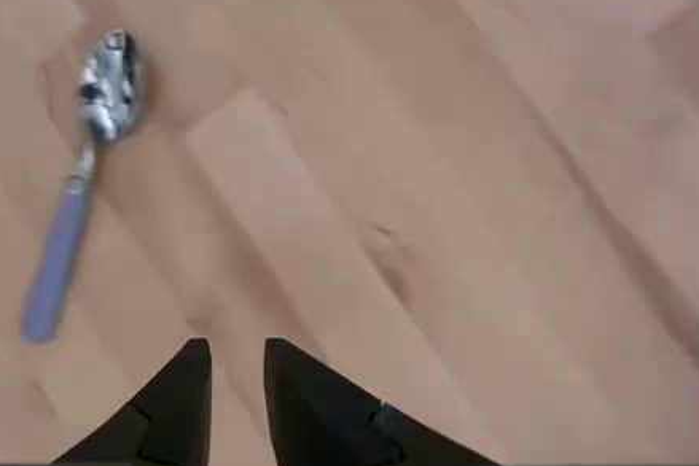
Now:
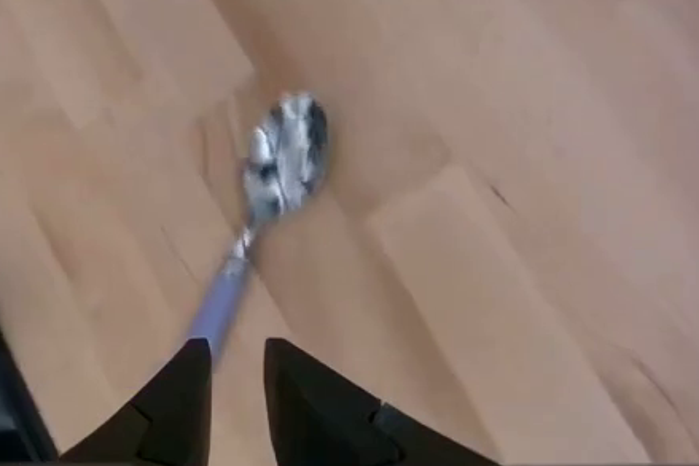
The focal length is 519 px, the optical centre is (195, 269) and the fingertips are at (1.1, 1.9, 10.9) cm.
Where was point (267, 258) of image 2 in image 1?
[106, 177]
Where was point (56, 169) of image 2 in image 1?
out of view
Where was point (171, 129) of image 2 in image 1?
[17, 72]
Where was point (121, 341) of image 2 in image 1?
out of view
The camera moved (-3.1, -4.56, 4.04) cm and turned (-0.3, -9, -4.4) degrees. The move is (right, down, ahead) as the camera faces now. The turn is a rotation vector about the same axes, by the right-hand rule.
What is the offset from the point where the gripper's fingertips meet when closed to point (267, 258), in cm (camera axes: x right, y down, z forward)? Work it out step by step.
In image 1: (106, 177)
Lens distortion: small
With the camera's turn undone = (106, 177) rotated by (0.3, 9, 4.4) degrees = (196, 172)
Parallax in y = 172 - 258 = -86 px
Pixels from centre = 172 - 269 = -97 px
Depth = (focal length · move down - pixels from centre · move ahead) / parallax = (519 · (-4.56) - (-97) · 4.04) / (-86) = (-2366.64 - (-391.88)) / (-86) = -1974.76 / (-86) = 23.0 cm
Right of the camera = (x - centre x) · depth / focal length = (267 - 195) · 23.0 / 519 = 3.2 cm
Down from the camera = (y - centre y) · depth / focal length = (258 - 269) · 23.0 / 519 = -0.5 cm
From the fingertips = (right, down, depth) - fingertips = (3.2, -0.5, 23.0) - (1.1, 1.9, 10.9) = (2.1, -2.4, 12.1) cm
Between the fingers? no
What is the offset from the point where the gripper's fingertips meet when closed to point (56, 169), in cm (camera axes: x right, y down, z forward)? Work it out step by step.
In image 1: out of view, so can't triangulate
Depth by eye ≈ 27.0 cm
Right of the camera = (x - centre x) · depth / focal length = (56 - 195) · 27.0 / 519 = -7.2 cm
Down from the camera = (y - centre y) · depth / focal length = (169 - 269) · 27.0 / 519 = -5.2 cm
From the fingertips = (right, down, depth) - fingertips = (-7.2, -5.2, 27.0) - (1.1, 1.9, 10.9) = (-8.3, -7.1, 16.1) cm
Between the fingers? no
